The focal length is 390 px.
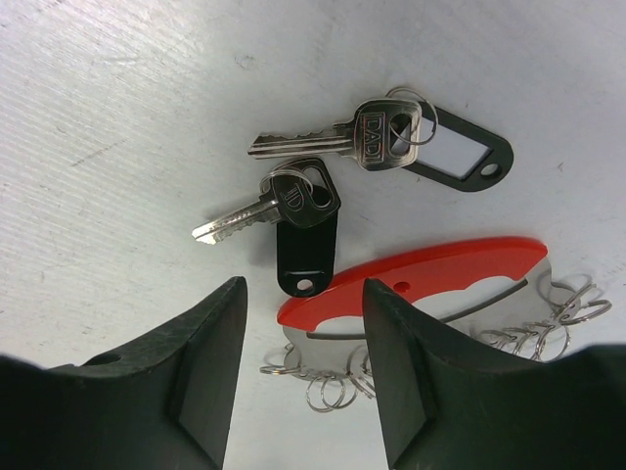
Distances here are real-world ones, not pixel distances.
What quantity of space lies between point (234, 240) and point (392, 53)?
0.284 ft

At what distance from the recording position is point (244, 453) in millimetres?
330

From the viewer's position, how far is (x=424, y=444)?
0.232 ft

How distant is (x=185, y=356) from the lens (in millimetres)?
73

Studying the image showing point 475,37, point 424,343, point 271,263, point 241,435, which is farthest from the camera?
point 241,435

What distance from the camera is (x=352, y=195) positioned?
0.449ft

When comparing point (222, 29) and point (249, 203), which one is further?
point (249, 203)

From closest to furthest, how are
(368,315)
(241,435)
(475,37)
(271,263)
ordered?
(475,37) < (368,315) < (271,263) < (241,435)

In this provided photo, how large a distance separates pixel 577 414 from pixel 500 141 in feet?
0.340

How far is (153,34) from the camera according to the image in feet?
0.321

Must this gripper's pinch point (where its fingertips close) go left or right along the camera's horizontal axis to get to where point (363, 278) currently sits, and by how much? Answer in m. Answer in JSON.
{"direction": "right", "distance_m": 0.025}

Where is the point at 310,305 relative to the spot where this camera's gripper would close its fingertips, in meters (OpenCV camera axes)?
(0.003, 0.014, 0.025)

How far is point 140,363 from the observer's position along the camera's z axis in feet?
0.212

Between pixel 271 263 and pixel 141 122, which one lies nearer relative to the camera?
pixel 141 122

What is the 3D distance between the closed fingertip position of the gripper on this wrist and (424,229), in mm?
51

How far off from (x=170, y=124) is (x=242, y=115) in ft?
0.072

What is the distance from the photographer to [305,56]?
0.338 feet

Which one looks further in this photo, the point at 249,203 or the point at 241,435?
the point at 241,435

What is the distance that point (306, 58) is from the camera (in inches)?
4.07

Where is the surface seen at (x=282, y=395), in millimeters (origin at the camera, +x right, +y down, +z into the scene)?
(-19, 105, 249)

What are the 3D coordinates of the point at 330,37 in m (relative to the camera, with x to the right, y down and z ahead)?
(0.005, -0.051, 0.100)

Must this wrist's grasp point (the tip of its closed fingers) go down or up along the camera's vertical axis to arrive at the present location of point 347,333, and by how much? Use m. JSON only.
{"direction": "down", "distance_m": 0.033}

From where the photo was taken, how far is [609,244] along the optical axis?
0.524 ft

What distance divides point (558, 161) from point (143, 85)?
0.134 m

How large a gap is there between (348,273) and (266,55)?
0.094m

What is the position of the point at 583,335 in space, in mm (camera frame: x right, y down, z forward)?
(151, 56, 211)
